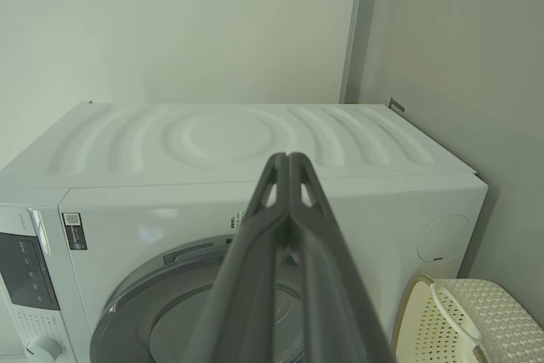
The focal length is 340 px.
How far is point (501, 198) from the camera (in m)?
0.561
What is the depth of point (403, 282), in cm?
60.3
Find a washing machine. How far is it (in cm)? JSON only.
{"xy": [111, 208], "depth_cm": 51.9}
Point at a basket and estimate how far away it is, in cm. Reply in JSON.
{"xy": [500, 339], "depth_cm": 45.1}
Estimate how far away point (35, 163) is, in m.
0.629
